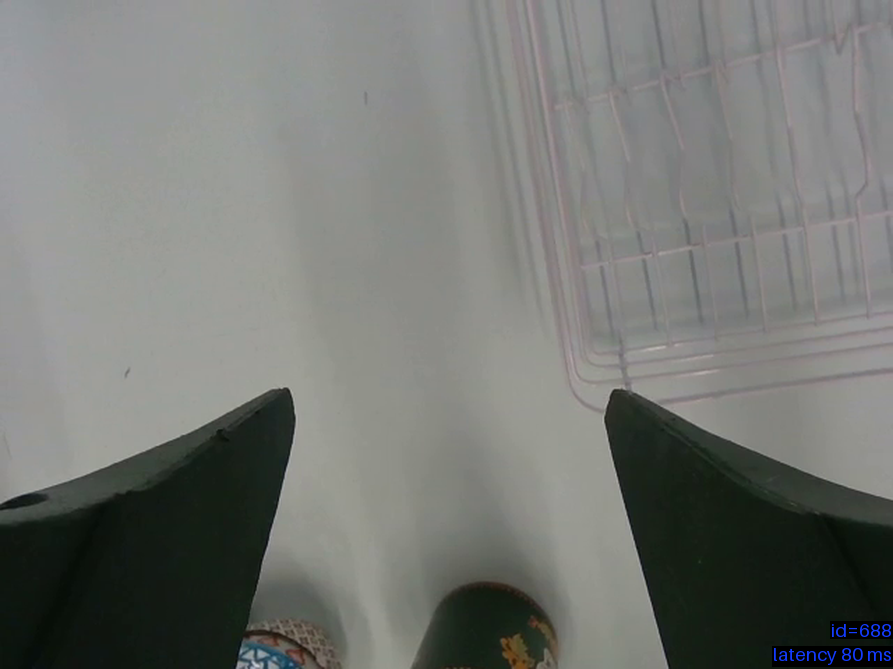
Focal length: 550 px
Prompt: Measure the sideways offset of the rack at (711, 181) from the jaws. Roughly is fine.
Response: 18 cm to the right

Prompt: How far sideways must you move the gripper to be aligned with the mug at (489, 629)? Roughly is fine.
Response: 3 cm to the right

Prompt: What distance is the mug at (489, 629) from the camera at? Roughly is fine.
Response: 37 cm

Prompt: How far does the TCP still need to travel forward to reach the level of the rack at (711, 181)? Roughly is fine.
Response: 23 cm

